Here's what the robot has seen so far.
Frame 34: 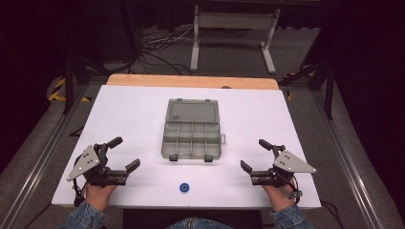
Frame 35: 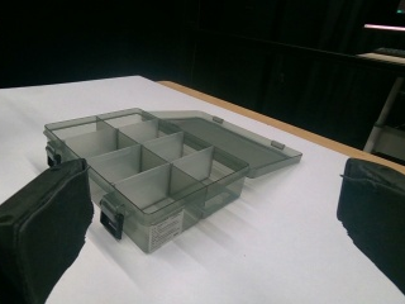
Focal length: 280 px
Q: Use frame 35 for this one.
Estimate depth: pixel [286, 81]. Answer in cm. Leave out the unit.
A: 183.8
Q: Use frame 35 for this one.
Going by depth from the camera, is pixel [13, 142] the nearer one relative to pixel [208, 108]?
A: Yep.
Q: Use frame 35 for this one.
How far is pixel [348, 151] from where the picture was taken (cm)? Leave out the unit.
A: 47.7
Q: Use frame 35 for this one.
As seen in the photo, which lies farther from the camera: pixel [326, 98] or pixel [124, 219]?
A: pixel [326, 98]
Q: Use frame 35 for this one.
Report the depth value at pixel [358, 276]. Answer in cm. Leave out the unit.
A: 22.8
